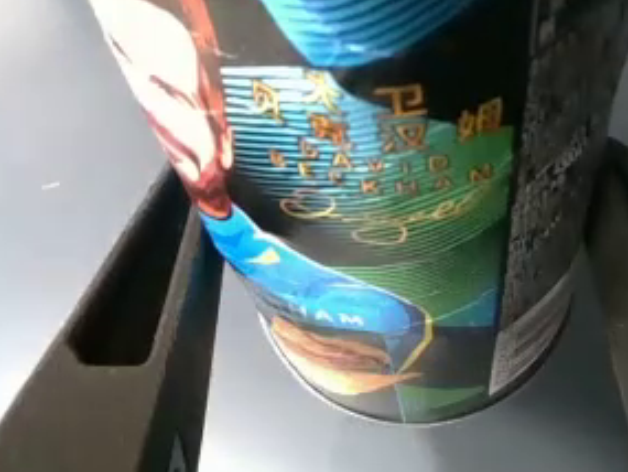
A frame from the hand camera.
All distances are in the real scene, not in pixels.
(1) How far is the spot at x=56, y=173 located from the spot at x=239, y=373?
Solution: 10.5cm
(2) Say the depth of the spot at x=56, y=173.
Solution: 26.0cm
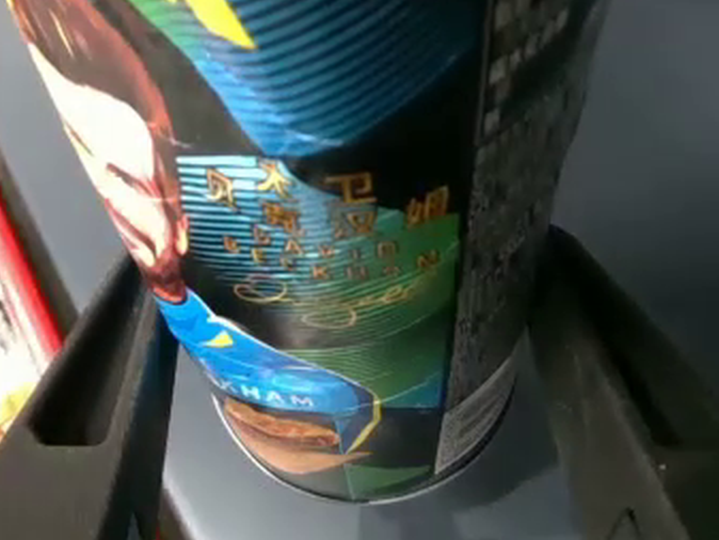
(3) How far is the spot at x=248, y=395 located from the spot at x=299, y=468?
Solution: 2.4cm
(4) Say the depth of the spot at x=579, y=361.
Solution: 10.5cm
